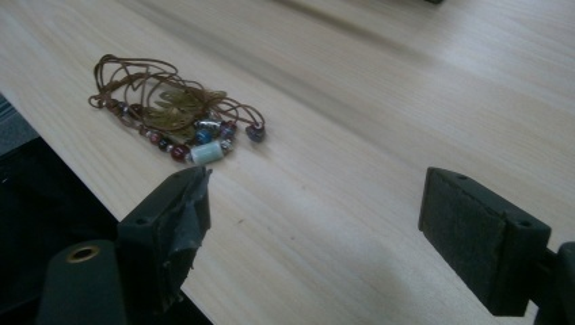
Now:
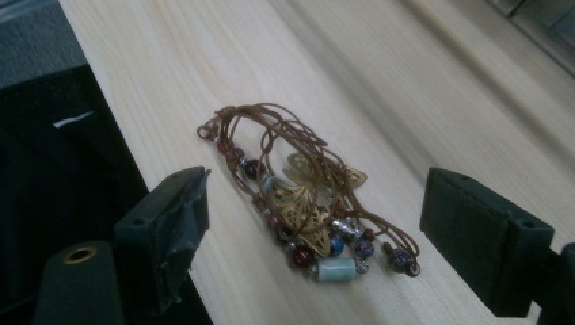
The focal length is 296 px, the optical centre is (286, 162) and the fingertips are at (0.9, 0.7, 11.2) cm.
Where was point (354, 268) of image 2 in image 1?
[220, 147]
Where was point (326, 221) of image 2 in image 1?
[192, 122]
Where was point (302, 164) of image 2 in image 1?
[173, 97]
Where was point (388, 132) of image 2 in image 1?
[238, 61]
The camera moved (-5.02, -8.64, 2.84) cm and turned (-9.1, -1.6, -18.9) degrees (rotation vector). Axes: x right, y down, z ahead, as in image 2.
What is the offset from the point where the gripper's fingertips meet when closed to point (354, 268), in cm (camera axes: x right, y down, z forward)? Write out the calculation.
In image 1: (220, 147)
Lens distortion: small
Without the rotation = (220, 147) rotated by (9.1, 1.6, 18.9) degrees = (243, 80)
Parallax in y = 80 - 268 = -188 px
Pixels from centre = 80 - 162 = -82 px
Depth = (focal length · move down - pixels from centre · move ahead) / parallax = (296 · (-8.64) - (-82) · 2.84) / (-188) = (-2557.44 - (-232.88)) / (-188) = -2324.56 / (-188) = 12.4 cm
Right of the camera = (x - centre x) · depth / focal length = (354 - 286) · 12.4 / 296 = 2.8 cm
Down from the camera = (y - centre y) · depth / focal length = (268 - 162) · 12.4 / 296 = 4.4 cm
From the fingertips = (right, down, depth) - fingertips = (2.8, 4.4, 12.4) - (0.9, 0.7, 11.2) = (1.9, 3.7, 1.2) cm
Between the fingers? no
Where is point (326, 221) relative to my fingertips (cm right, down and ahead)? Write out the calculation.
In image 1: (192, 122)
Lens distortion: small
Without the rotation = (192, 122) rotated by (9.1, 1.6, 18.9) degrees = (224, 46)
Parallax in y = 46 - 221 = -175 px
Pixels from centre = 46 - 162 = -116 px
Depth = (focal length · move down - pixels from centre · move ahead) / parallax = (296 · (-8.64) - (-116) · 2.84) / (-175) = (-2557.44 - (-329.44)) / (-175) = -2228 / (-175) = 12.7 cm
Right of the camera = (x - centre x) · depth / focal length = (326 - 286) · 12.7 / 296 = 1.7 cm
Down from the camera = (y - centre y) · depth / focal length = (221 - 162) · 12.7 / 296 = 2.5 cm
From the fingertips = (right, down, depth) - fingertips = (1.7, 2.5, 12.7) - (0.9, 0.7, 11.2) = (0.8, 1.8, 1.5) cm
Between the fingers? no
